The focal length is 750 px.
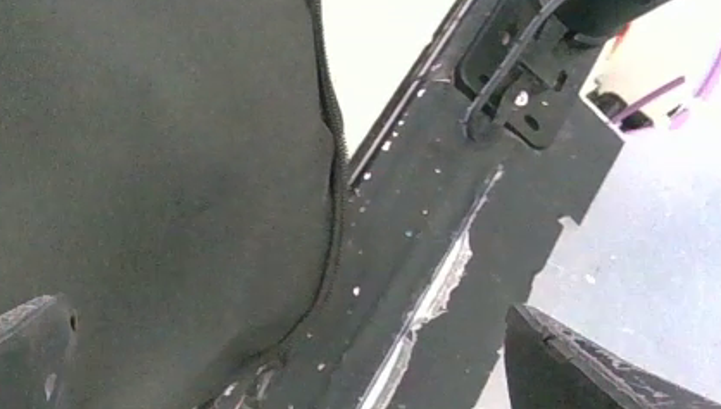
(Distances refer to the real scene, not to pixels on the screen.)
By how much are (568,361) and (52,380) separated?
0.091m

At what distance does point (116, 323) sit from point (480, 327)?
0.197 metres

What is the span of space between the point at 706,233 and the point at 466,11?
209 mm

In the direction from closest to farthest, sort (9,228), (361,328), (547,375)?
1. (547,375)
2. (9,228)
3. (361,328)

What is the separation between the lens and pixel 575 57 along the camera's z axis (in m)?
0.449

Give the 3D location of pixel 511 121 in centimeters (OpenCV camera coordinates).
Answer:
(8.4, -4.6, 42.3)

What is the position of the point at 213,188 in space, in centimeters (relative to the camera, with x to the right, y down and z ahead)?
(-5.6, -0.6, 28.2)

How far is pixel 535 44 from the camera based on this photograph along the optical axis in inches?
17.05

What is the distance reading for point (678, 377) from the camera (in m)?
0.449

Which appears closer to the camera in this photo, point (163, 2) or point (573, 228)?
point (163, 2)

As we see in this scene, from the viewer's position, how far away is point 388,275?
381 mm

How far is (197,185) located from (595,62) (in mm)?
280

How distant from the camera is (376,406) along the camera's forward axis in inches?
14.21

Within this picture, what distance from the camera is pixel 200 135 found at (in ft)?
0.925

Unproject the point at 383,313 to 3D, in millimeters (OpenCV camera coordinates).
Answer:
(11, 55, 374)

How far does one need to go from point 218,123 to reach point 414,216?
143 mm

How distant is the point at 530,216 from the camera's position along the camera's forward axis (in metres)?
0.422

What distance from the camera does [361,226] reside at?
1.243ft

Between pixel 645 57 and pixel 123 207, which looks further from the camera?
pixel 645 57

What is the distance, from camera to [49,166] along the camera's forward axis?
0.891 ft

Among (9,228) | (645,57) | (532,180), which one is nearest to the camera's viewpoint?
(9,228)

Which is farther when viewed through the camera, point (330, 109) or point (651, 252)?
point (651, 252)

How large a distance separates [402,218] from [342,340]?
0.072 m
